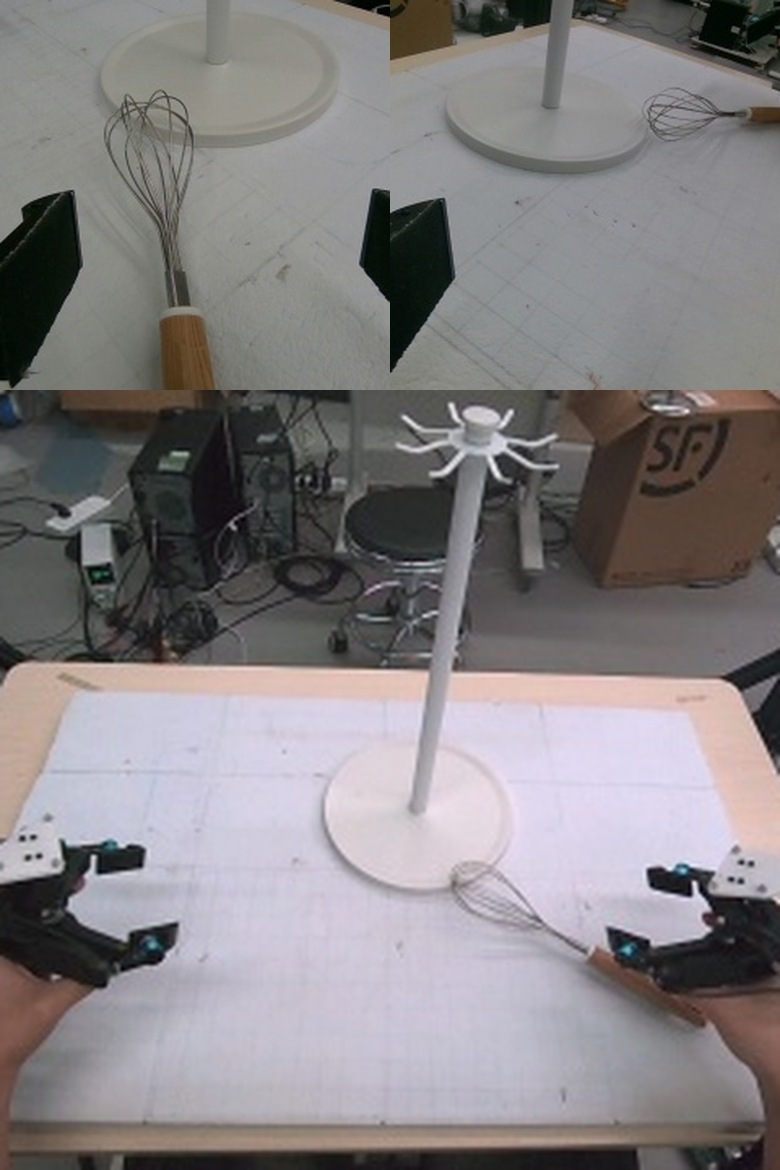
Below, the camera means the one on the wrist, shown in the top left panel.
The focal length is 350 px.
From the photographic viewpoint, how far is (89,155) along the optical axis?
9.91 inches

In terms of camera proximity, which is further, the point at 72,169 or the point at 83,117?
the point at 83,117

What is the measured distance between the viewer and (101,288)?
0.590ft

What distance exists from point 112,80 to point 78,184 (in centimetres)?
11.3

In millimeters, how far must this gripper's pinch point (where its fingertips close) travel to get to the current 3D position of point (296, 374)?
84

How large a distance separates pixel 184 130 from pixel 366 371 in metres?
0.174

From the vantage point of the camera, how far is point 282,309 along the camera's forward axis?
167mm

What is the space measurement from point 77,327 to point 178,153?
0.132m

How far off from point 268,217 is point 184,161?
0.234 feet

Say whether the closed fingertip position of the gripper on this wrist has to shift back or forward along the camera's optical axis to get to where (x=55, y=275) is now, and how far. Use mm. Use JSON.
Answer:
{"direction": "back", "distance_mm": 27}

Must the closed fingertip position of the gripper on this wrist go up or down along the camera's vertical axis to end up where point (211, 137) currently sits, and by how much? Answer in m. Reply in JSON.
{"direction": "up", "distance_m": 0.048}

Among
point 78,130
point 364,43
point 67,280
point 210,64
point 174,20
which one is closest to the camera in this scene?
point 67,280

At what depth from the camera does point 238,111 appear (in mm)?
259

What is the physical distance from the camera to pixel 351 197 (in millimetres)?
211

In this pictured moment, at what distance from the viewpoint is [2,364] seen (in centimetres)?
6.4

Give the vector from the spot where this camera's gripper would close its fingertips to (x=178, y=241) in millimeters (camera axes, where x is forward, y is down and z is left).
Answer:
(85, 17, 15)

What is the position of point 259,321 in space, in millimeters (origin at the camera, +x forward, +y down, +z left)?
(164, 58, -30)

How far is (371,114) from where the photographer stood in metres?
0.266

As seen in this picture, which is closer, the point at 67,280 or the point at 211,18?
the point at 67,280

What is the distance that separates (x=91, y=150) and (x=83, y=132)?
25 millimetres

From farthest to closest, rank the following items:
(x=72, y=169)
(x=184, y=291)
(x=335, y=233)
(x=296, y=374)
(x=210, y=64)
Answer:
(x=210, y=64)
(x=72, y=169)
(x=335, y=233)
(x=184, y=291)
(x=296, y=374)

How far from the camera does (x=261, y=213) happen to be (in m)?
0.207

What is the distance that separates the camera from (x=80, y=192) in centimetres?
22.7

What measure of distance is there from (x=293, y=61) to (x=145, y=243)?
0.683 ft

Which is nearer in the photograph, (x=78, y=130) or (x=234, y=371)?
(x=234, y=371)

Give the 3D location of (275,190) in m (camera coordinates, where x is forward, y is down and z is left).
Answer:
(0.219, -0.002, -0.049)

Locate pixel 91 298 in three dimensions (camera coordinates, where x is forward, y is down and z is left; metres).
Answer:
(0.176, 0.052, 0.052)
